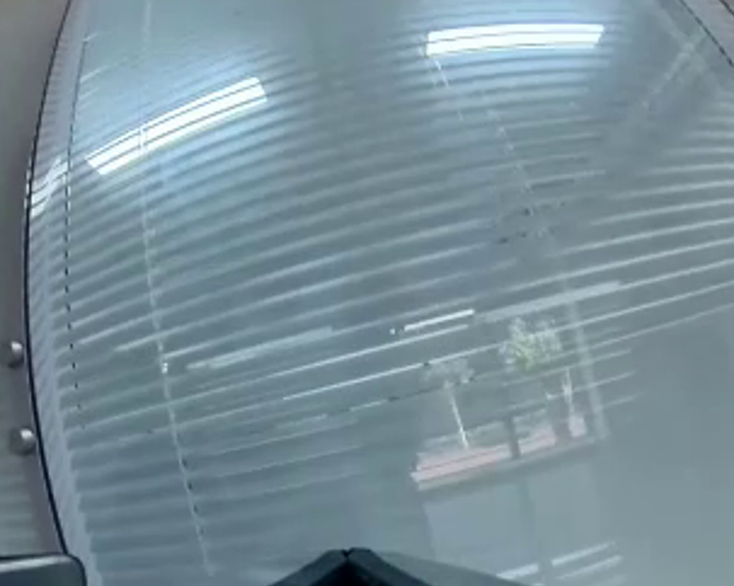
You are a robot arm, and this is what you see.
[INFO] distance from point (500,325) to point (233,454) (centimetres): 26.9
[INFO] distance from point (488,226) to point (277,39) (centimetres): 35.6
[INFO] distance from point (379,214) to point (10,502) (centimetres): 51.3
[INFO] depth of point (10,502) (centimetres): 25.8
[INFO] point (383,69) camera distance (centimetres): 40.7
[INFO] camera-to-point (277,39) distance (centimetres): 43.5
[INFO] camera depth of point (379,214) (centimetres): 35.4
